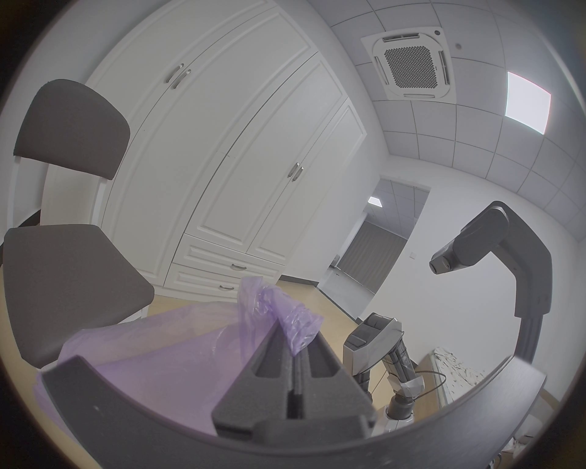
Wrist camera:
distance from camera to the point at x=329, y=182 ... 1164 millimeters.
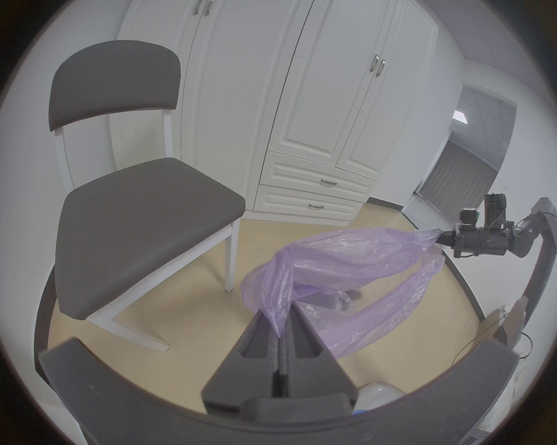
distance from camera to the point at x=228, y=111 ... 522 millimeters.
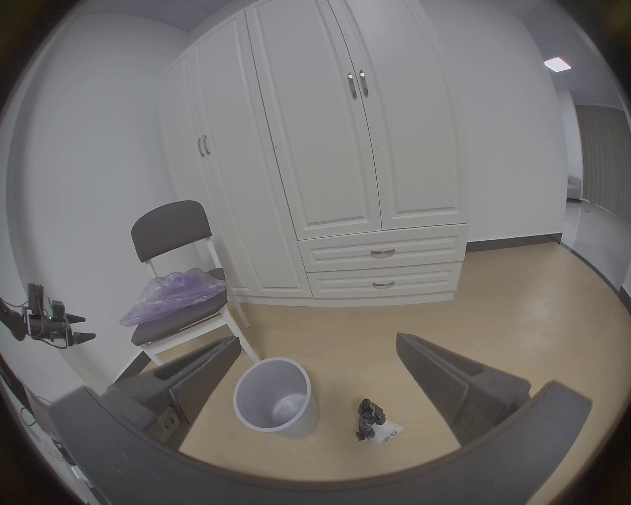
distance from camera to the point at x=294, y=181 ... 707 millimeters.
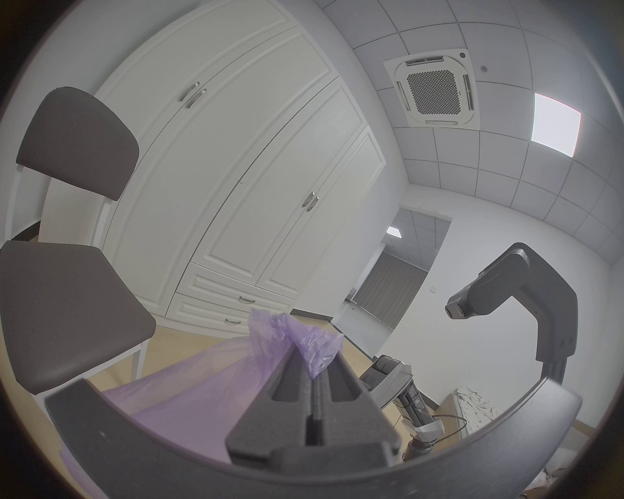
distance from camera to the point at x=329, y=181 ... 1010 millimeters.
